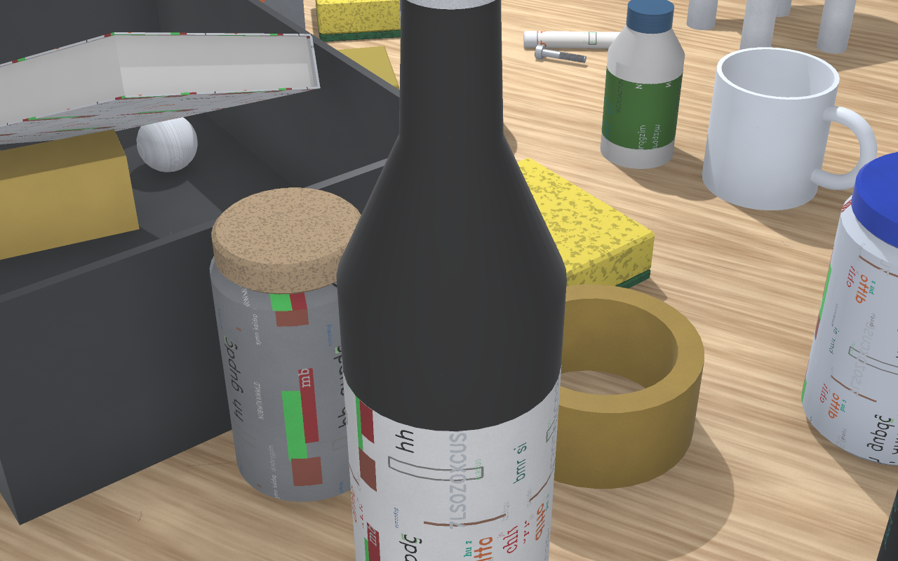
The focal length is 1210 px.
Comparing the bolt seen at (x=557, y=55) with the bottle seen at (x=642, y=88), the nearer to the camera is the bottle.
The distance from the camera to point (x=802, y=546) is 21.5 inches.
The z-distance from the camera to the ball seen at (x=167, y=144) is 31.1 inches.
